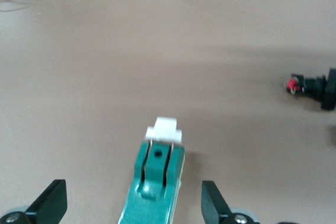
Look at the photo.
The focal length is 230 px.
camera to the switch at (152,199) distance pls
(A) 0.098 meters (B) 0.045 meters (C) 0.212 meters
C
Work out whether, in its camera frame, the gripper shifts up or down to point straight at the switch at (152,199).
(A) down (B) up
A
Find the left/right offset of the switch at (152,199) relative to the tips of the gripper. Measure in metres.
0.014 meters right
